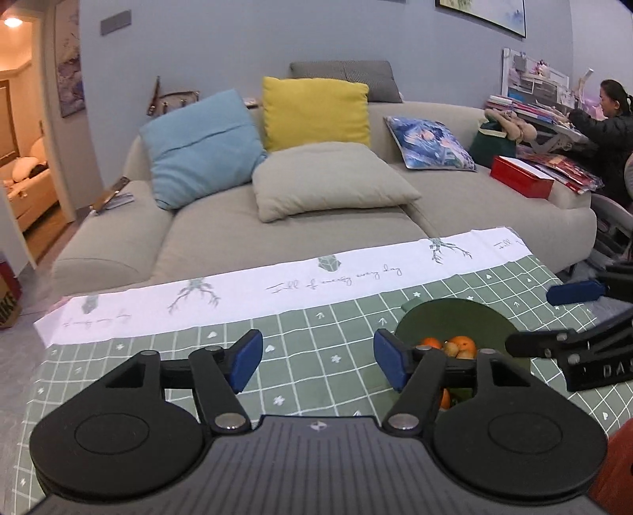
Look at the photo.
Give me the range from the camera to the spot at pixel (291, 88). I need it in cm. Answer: 102.1
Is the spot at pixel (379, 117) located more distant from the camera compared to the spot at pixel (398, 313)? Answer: yes
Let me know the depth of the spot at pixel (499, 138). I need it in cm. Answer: 104.6
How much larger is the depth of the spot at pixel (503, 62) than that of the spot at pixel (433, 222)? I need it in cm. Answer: 49.5
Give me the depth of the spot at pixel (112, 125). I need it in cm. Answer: 106.0
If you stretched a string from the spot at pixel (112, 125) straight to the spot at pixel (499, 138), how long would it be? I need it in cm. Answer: 181.4
